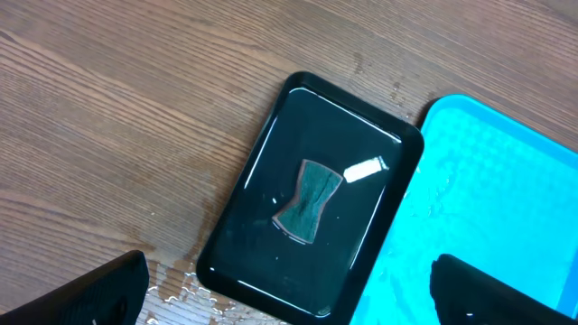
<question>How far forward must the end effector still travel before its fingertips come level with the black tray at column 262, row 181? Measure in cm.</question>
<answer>24.9 cm</answer>
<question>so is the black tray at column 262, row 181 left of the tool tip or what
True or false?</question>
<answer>True</answer>
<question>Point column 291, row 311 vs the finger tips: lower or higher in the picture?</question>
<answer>Lower</answer>
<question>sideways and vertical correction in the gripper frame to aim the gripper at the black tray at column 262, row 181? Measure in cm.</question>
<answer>3.5 cm left, 10.9 cm down</answer>
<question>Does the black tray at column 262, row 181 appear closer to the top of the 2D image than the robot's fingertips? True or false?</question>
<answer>True</answer>
